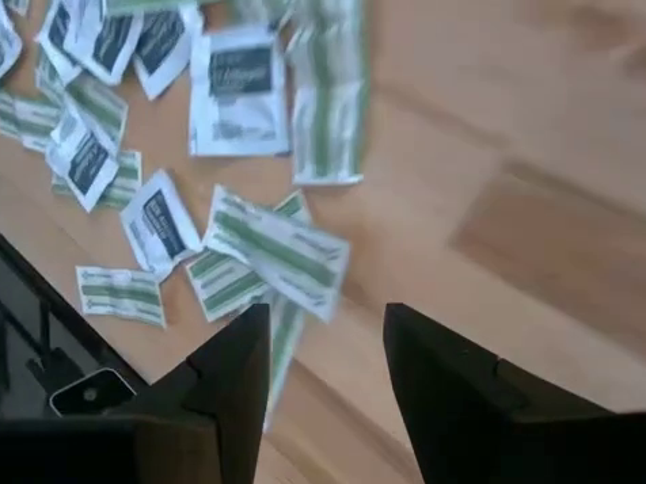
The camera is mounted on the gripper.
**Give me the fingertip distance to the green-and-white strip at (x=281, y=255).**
About 98 mm.

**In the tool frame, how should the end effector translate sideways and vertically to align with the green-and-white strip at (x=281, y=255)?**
Left 15 mm, down 22 mm.

